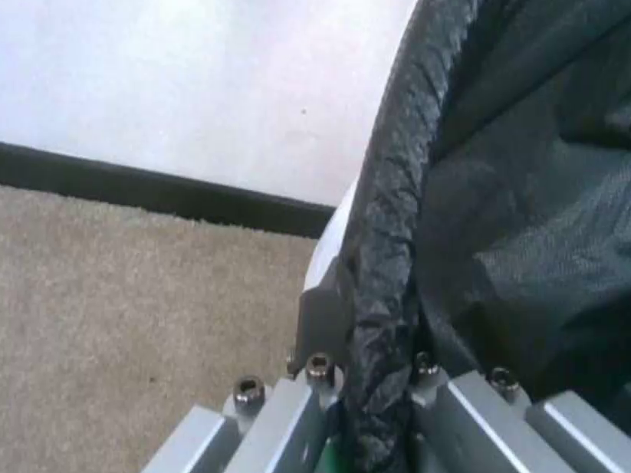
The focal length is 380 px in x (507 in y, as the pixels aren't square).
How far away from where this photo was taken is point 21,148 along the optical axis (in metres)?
0.494

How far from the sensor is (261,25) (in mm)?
433

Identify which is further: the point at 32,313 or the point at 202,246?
the point at 202,246

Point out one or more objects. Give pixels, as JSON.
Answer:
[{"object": "cream-white trash bin", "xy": [330, 238]}]

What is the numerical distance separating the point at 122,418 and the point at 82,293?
0.138 metres

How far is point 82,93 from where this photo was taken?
46.5 cm

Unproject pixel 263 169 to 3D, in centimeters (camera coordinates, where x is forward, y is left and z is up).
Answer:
(55.0, 7.6, 7.3)

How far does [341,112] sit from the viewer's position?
1.646 ft

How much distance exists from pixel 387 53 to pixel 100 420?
0.452m

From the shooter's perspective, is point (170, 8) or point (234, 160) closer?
point (170, 8)

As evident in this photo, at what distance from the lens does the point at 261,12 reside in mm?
425

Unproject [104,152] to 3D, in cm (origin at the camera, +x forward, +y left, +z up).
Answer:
(51.0, 28.5, 8.5)

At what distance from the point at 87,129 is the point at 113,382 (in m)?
0.249

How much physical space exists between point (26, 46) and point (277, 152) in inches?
11.90

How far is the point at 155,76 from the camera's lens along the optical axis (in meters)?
0.460

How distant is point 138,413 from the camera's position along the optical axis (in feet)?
1.342

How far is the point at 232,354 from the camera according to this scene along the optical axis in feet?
1.550

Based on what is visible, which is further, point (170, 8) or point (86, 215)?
point (86, 215)
